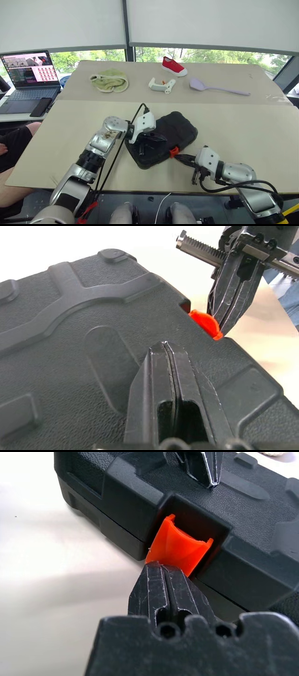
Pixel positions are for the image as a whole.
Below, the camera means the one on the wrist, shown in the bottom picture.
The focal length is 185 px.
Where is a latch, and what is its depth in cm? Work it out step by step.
Location: (179, 547)
Opposite edges: (155, 536), (198, 563)
Apparent size = √((198 − 155)² + (563 − 536)²) = 51 px
Real size ≈ 2.5 cm
Distance from the camera = focal length × real size ÷ apparent size = 185 × 2.5 ÷ 51 = 9.1 cm
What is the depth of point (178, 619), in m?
0.06
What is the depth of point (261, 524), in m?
0.09
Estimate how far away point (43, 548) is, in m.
0.12
